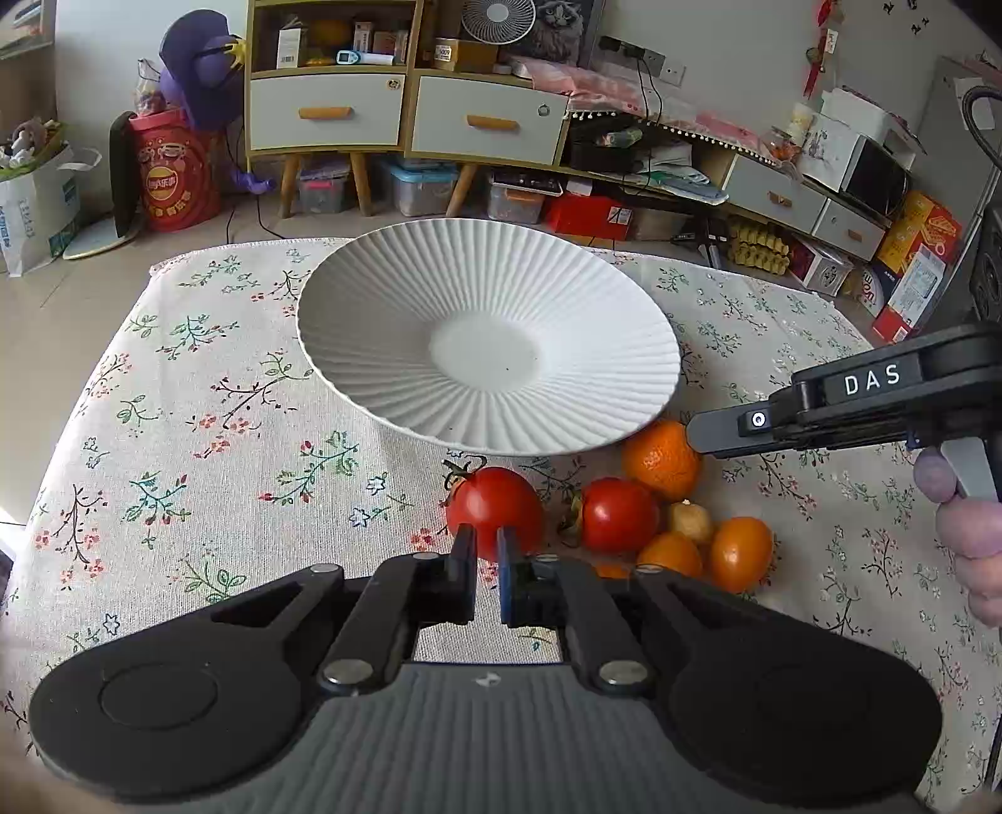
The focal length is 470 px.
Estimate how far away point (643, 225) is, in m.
1.22
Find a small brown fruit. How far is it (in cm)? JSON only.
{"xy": [689, 520], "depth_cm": 19.4}
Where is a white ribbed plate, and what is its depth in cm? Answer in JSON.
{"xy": [489, 339], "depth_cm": 27.9}
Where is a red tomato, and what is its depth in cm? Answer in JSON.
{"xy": [495, 501], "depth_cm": 16.6}
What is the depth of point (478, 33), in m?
0.83
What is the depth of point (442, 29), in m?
0.81
